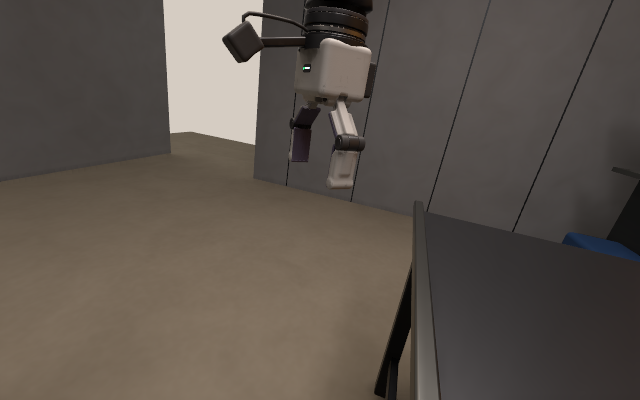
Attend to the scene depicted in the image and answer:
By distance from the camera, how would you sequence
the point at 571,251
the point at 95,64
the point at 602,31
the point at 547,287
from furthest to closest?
the point at 95,64 > the point at 602,31 > the point at 571,251 > the point at 547,287

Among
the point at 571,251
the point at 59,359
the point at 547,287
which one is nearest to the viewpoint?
the point at 547,287

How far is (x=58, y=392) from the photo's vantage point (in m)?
1.035

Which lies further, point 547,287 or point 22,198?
point 22,198

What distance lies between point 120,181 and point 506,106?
13.508 ft

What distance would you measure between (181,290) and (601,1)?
3875 millimetres

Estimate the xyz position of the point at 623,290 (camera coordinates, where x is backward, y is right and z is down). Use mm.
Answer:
(-644, 715, 213)

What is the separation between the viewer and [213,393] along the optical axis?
3.637 feet

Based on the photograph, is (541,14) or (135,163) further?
(135,163)

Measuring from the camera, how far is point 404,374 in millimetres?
1308

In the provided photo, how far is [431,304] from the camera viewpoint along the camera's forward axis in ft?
1.489

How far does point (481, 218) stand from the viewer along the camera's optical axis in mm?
3035

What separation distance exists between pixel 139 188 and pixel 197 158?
5.031 ft

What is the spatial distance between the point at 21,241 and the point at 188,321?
1428 millimetres

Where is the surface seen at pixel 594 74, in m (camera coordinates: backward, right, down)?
(-2.400, 2.410, -1.102)

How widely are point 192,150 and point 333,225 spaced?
334.5 centimetres

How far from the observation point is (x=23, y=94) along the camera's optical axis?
2634mm

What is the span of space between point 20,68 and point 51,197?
1.281 m

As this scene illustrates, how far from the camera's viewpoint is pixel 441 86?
2788 mm

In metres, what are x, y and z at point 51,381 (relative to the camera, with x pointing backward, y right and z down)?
(-1.067, -1.048, 0.708)

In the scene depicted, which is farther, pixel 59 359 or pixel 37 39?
pixel 37 39

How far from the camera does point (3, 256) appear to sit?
1.677m

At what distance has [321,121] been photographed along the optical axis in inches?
129.15
